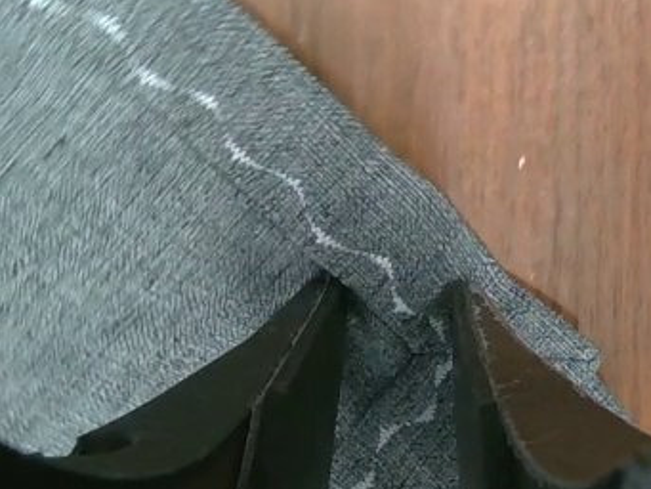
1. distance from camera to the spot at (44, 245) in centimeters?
14.9
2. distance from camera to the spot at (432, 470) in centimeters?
15.6
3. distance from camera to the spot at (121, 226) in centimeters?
14.8
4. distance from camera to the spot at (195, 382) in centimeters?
9.7
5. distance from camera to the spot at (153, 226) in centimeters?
14.7
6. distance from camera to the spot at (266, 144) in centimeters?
14.1
